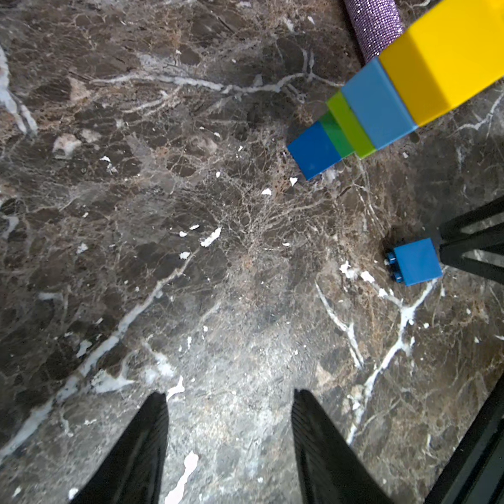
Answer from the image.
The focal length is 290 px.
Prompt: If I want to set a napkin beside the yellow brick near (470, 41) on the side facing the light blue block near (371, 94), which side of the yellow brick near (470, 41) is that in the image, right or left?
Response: left

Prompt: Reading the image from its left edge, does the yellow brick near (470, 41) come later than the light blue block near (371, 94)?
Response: yes

